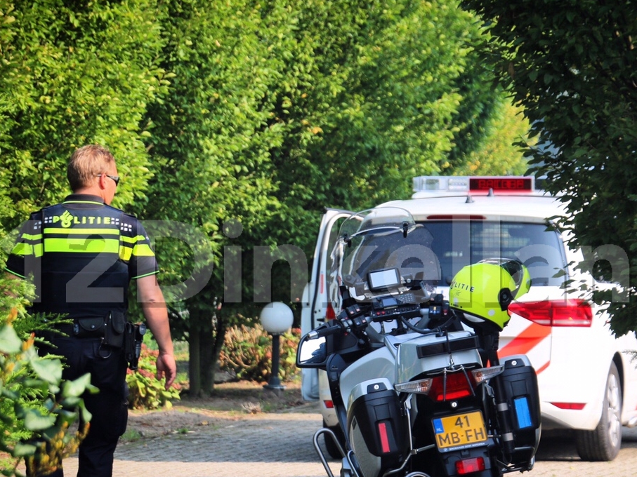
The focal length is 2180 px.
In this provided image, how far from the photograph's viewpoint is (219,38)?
2438 centimetres

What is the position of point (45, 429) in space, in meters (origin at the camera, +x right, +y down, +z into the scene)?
(-0.80, 0.56, 6.39)

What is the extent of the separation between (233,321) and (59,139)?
993 cm

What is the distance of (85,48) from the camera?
19015 mm

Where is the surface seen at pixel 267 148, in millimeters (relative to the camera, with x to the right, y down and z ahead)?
(-629, -1123, 27206)

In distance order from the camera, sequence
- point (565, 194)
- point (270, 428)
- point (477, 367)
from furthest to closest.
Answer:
1. point (270, 428)
2. point (565, 194)
3. point (477, 367)

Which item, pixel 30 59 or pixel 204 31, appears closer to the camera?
pixel 30 59

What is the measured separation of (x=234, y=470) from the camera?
59.5ft

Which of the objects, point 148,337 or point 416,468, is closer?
point 416,468

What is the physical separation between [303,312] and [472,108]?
83.3ft

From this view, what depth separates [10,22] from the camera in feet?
56.1

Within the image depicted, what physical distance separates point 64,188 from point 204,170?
554 cm

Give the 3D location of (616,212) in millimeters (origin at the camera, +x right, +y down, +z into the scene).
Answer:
(1509, -134, 11019)

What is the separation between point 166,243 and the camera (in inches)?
940

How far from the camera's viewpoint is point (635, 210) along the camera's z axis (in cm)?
1081

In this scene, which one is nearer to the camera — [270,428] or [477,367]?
[477,367]

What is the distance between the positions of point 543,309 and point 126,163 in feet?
16.1

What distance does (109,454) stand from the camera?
11.3 m

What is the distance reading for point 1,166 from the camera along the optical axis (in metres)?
18.0

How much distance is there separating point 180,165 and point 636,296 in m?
13.4

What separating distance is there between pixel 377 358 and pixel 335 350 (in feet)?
2.37

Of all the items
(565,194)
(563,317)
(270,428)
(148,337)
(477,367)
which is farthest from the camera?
(148,337)

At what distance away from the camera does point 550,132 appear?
11.9 m
